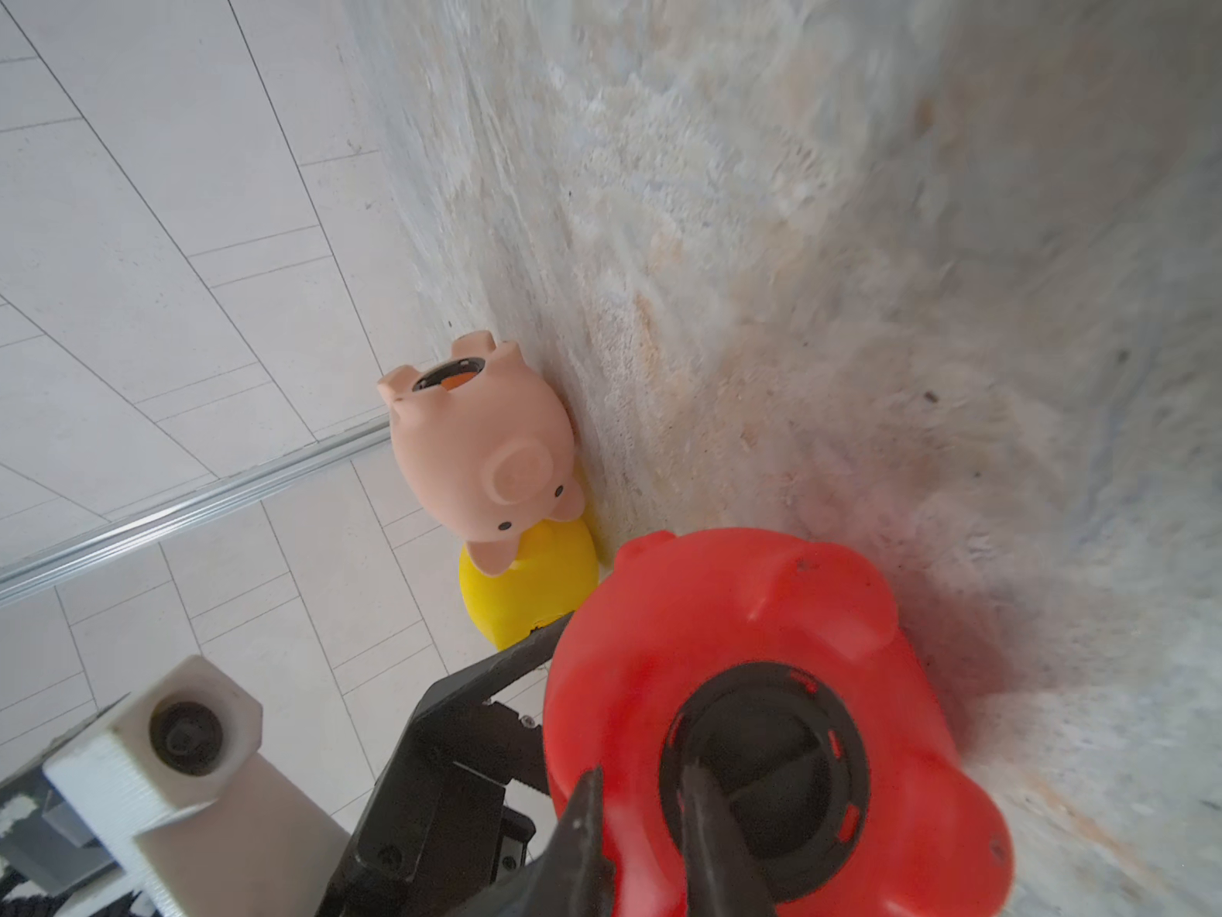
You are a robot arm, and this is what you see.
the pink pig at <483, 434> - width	93 mm
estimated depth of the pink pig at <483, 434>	276 mm
